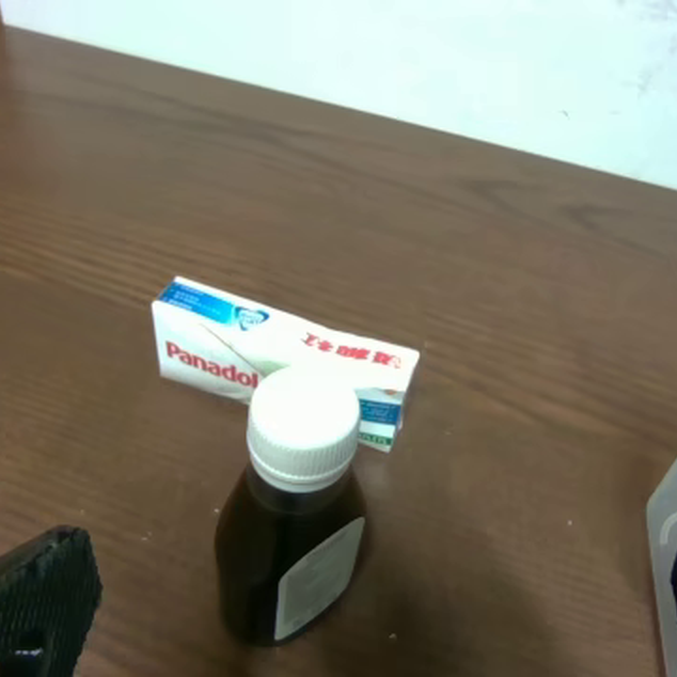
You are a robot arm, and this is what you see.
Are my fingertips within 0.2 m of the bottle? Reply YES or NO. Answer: YES
